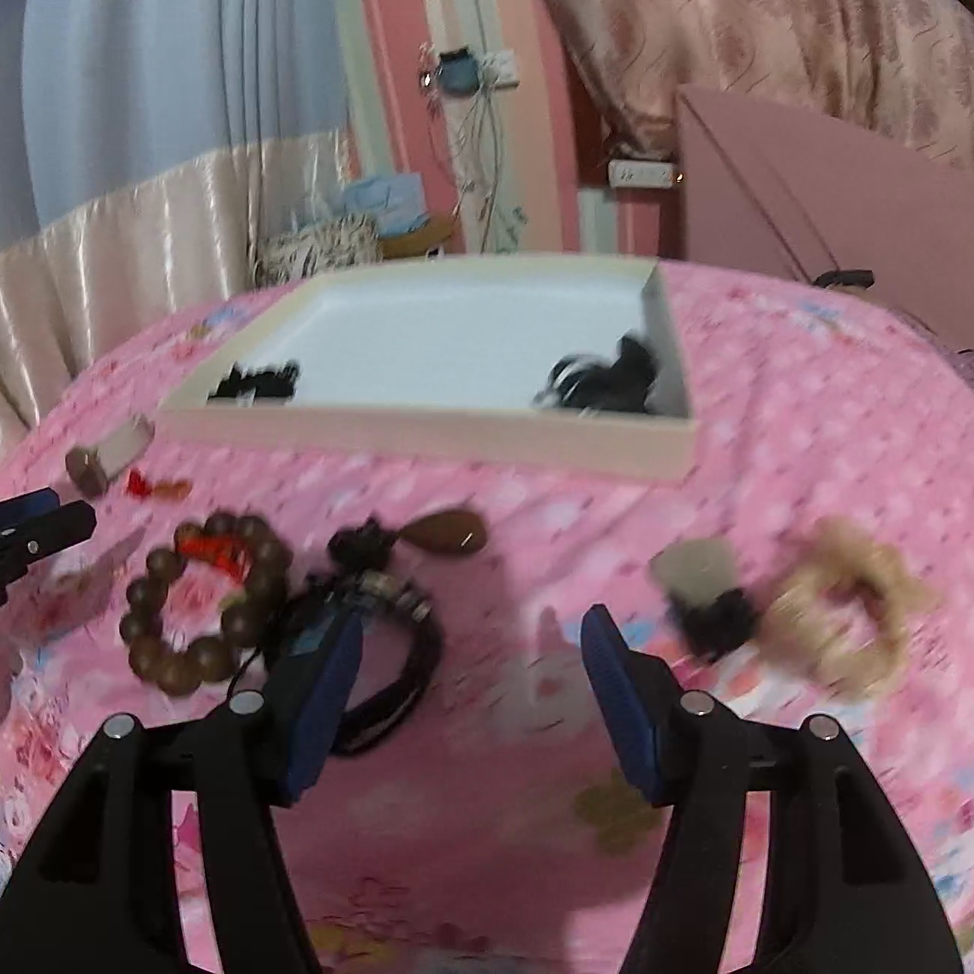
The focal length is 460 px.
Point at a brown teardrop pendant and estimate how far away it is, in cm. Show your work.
Pixel: (449, 533)
Endpoints: (414, 546), (485, 522)
Span in the image = sqrt((485 - 414)^2 + (546 - 522)^2) = 75 px
Actual span: about 3.1 cm
Distance = focal length * actual span / span in the image = 460 * 3.1 / 75 = 19.0 cm
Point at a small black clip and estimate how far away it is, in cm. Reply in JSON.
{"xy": [715, 619], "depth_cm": 13.3}
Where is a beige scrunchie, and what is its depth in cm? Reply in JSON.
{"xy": [843, 608], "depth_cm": 13.2}
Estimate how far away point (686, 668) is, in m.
0.133
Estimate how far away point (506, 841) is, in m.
0.102
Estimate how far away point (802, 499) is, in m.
0.174
